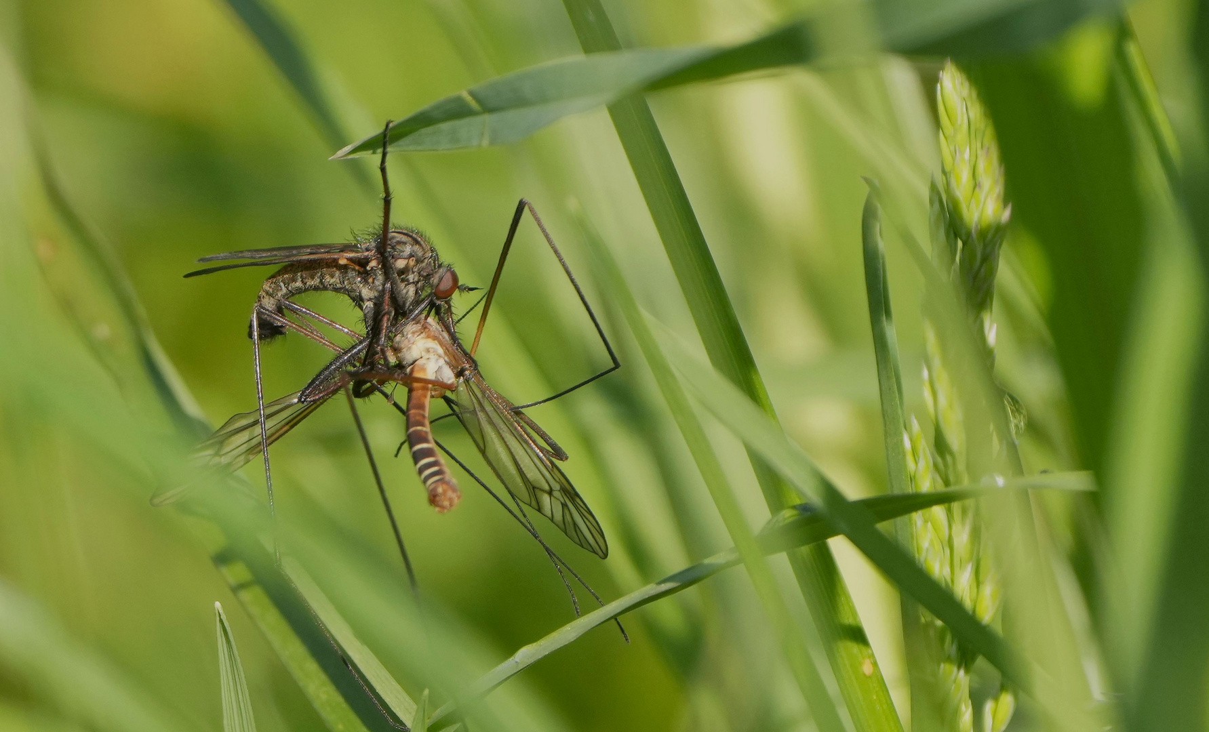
depth at the green grass blade near (837, 505) (centimetres): 7
depth at the spot at (1187, 588) (centimetres): 6
the spot at (1128, 396) distance from viewpoint (centimetres): 6
the spot at (833, 624) depth from viewpoint (centimetres): 7
the spot at (903, 33) distance to camera (centimetres): 6
